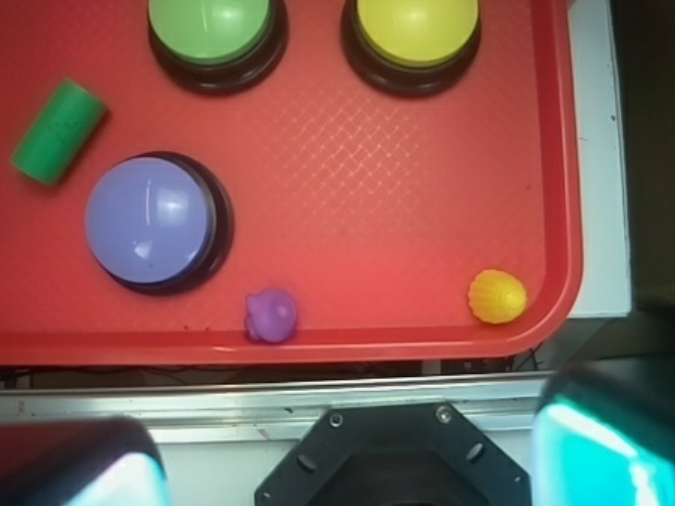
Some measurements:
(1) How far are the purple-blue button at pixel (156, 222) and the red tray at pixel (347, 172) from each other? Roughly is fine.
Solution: 12 cm.
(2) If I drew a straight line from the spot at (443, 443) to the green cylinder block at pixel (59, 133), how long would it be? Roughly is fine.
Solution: 29 cm.
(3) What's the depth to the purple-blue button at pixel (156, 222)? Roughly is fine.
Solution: 28 cm.
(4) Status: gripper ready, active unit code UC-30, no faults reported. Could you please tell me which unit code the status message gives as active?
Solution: The active unit code is UC-30.
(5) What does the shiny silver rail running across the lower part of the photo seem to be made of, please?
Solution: Bare, silvery metal
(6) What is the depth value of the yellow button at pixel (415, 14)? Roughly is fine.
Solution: 28 cm.
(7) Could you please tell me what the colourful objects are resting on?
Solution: They are resting on a red tray with a raised rim.
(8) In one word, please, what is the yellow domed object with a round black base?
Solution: Button
